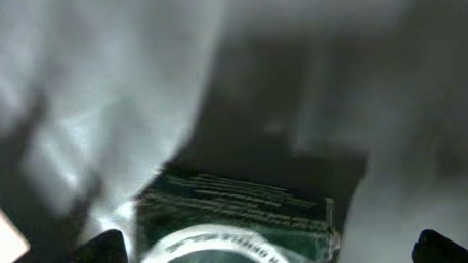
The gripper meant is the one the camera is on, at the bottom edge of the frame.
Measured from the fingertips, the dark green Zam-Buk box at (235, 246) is 1cm away.
